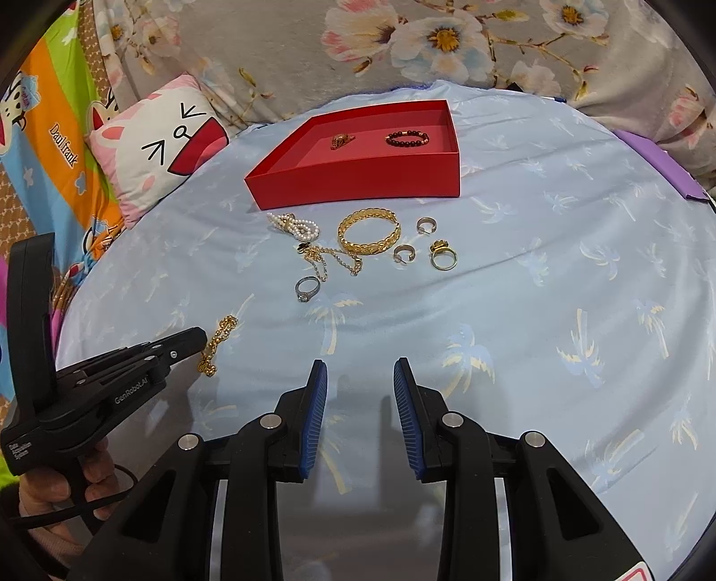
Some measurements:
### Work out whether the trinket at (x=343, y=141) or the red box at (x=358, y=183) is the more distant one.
trinket

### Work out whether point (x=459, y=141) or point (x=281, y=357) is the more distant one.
point (x=459, y=141)

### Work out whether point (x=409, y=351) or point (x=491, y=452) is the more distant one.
point (x=409, y=351)

